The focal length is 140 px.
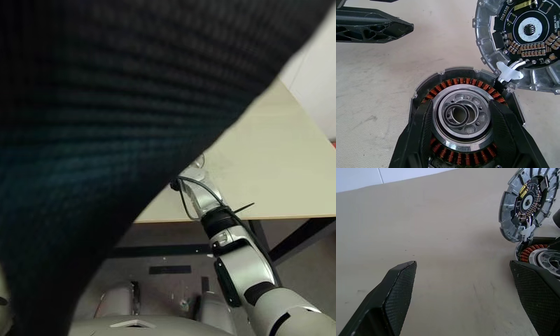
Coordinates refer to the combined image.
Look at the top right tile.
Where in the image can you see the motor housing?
[459,82]

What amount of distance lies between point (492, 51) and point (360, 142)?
13.7 cm

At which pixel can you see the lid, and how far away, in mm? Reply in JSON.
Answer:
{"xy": [517, 38], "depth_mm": 97}

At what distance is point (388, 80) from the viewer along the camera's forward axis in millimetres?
161

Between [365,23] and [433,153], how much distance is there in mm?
103

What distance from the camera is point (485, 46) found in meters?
0.116

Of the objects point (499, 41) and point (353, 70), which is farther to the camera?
point (353, 70)

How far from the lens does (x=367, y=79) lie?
16.2cm

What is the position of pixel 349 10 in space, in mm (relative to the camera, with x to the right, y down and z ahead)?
(-69, -52, 96)

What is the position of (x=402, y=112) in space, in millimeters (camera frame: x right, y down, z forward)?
(-44, 28, 136)

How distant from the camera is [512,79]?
111mm

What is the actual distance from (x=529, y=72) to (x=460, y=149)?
7.1 centimetres

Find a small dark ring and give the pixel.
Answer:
[456, 115]

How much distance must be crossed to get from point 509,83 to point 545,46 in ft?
0.118

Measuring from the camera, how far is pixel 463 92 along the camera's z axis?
0.341 ft

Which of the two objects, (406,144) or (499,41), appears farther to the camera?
(499,41)

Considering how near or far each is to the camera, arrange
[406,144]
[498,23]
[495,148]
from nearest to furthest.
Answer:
[406,144] → [495,148] → [498,23]

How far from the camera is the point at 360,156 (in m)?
0.113

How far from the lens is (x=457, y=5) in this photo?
275 mm

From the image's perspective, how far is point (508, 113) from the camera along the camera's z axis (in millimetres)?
76
